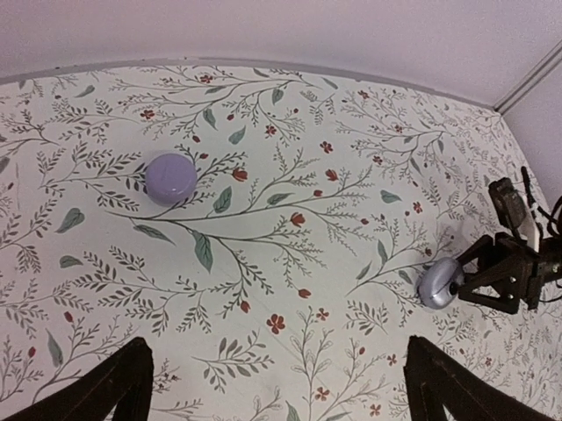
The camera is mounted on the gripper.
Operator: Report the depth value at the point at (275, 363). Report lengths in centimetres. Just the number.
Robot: 23.3
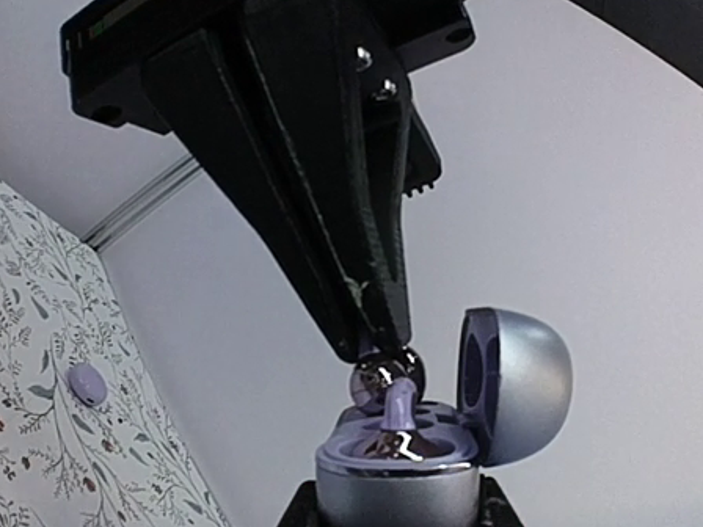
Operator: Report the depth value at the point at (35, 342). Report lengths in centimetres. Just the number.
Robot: 48.5
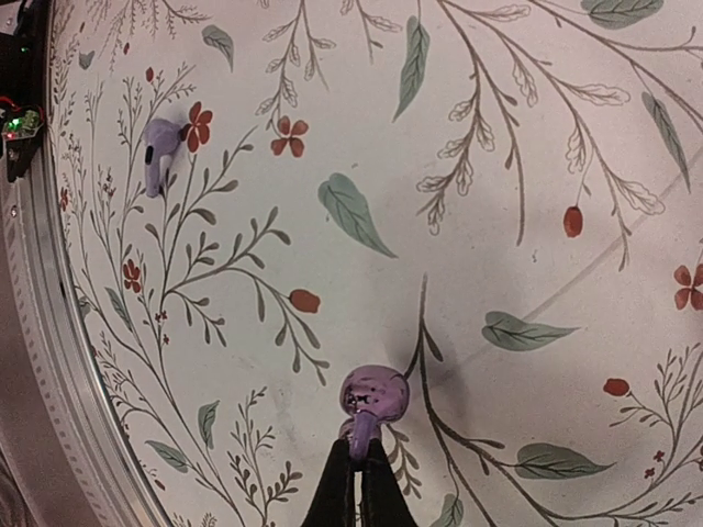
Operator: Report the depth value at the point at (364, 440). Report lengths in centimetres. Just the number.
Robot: 8.8
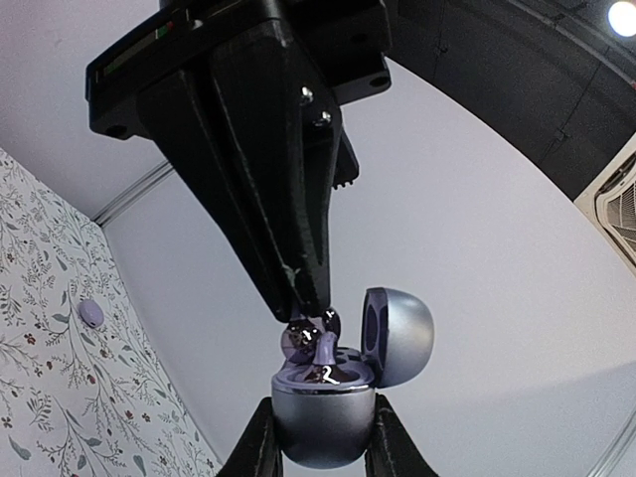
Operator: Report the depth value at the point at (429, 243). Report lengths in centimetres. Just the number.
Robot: 66.4
